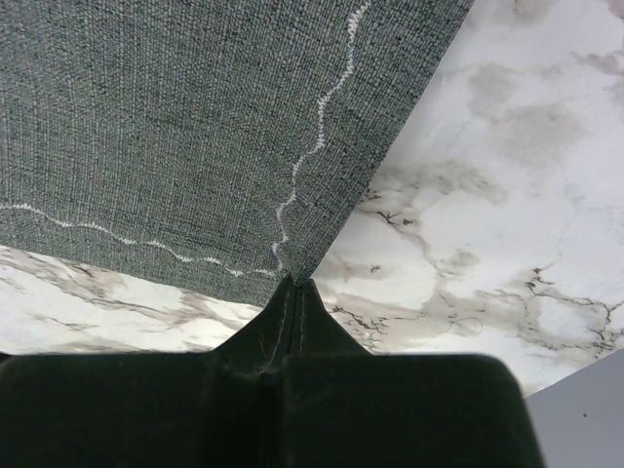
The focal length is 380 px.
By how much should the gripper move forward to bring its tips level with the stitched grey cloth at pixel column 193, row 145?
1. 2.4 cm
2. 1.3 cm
1
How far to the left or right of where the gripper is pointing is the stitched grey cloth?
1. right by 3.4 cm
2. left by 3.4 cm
2
